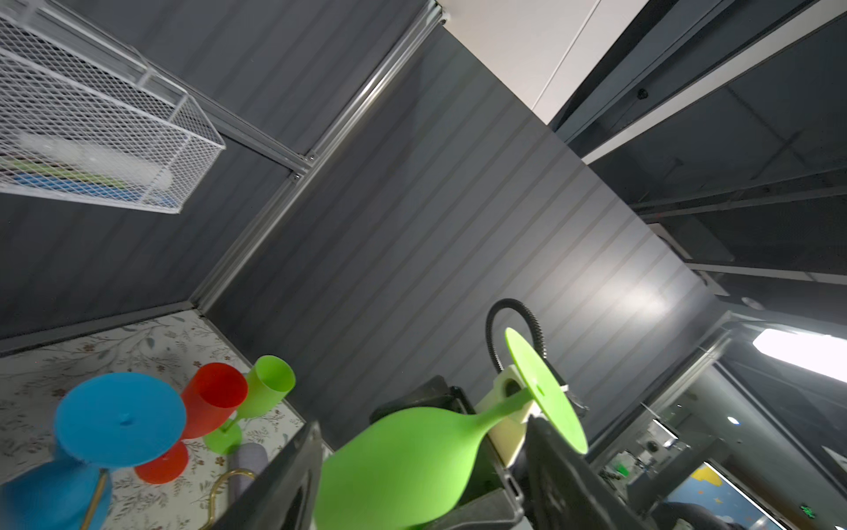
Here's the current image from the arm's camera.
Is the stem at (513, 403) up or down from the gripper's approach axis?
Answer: Down
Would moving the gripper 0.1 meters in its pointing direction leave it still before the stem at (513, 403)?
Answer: No
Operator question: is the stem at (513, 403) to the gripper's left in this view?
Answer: No
